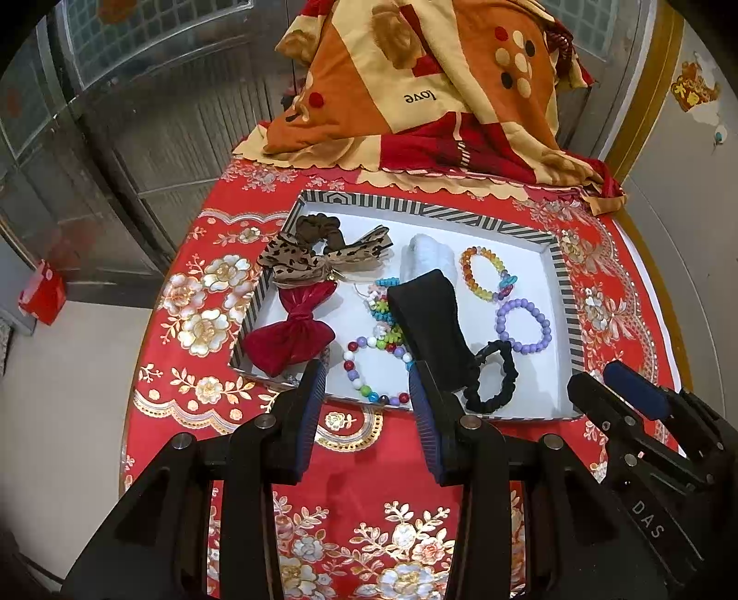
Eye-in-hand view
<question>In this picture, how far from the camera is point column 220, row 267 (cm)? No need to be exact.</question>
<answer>The scene depth at point column 220, row 267 is 31 centimetres.</answer>
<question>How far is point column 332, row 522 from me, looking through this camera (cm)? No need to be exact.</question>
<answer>From the viewpoint of this photo, point column 332, row 522 is 19 centimetres away.</answer>
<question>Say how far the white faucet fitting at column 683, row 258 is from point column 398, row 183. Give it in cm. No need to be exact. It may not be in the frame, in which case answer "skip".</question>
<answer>skip</answer>
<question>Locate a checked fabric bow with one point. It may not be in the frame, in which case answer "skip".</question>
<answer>skip</answer>
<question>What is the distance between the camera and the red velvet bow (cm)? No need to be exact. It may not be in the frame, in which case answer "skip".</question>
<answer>Looking through the camera, the red velvet bow is about 23 centimetres away.</answer>
